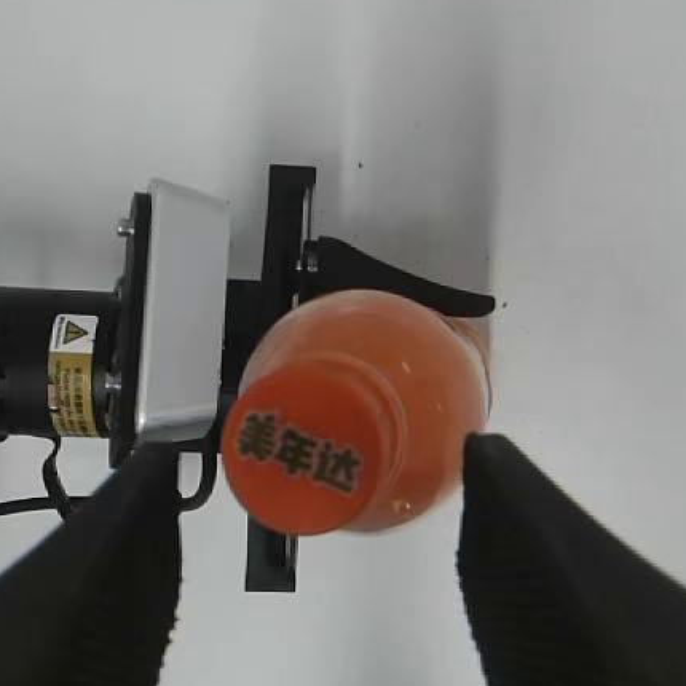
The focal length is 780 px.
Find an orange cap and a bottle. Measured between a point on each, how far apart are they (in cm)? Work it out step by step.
Orange cap: at (305, 434), depth ≈ 12.9 cm
Bottle: at (366, 390), depth ≈ 13.2 cm
Offset in the image plane ≈ 1.2 cm
Depth offset = 13.2 − 12.9 = 0.3 cm
Total distance = √(offset in the image plane² + depth offset²) = √(1.2² + 0.3²) = 1.2 cm
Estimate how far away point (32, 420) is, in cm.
27.4
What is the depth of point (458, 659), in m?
0.369
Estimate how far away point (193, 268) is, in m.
0.217
